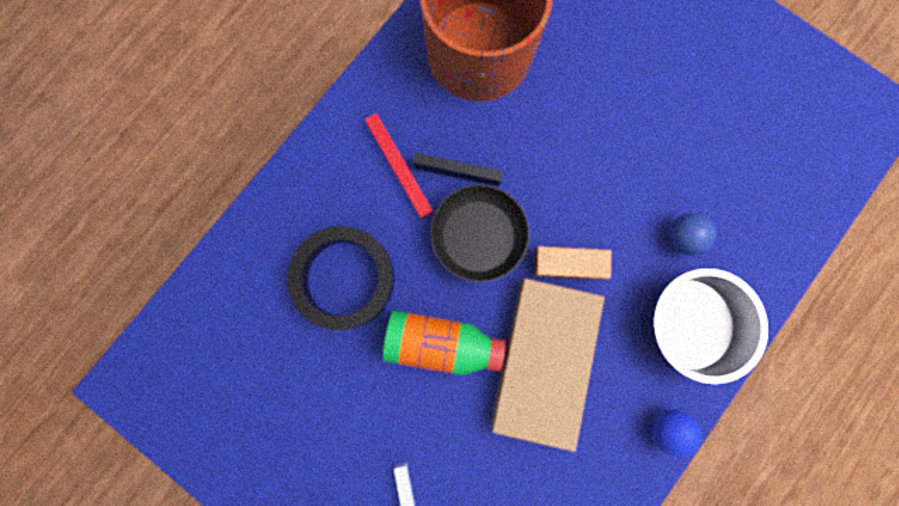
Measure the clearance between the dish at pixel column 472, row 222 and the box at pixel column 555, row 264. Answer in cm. 1.1 centimetres
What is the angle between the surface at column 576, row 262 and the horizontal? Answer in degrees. 0°
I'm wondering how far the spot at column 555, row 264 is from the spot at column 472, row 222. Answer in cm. 9.5 centimetres
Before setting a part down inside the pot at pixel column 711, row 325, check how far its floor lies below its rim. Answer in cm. 4.1 centimetres
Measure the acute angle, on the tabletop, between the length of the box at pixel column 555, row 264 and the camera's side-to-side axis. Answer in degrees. 3°
